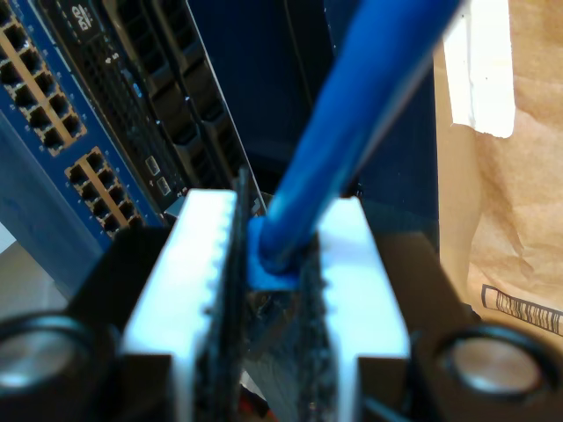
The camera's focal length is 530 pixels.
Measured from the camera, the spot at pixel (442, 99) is 40.7 centimetres away.
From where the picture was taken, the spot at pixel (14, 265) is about 353.7 centimetres away.
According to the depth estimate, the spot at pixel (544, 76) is 34.1 centimetres from the camera.
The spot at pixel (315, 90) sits 49.8 centimetres from the camera.
